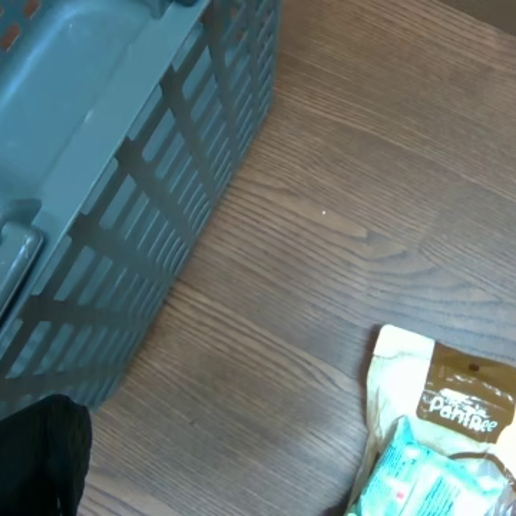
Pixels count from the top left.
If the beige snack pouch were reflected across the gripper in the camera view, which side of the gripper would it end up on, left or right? Left
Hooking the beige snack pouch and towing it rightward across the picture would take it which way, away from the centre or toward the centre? Away from the centre
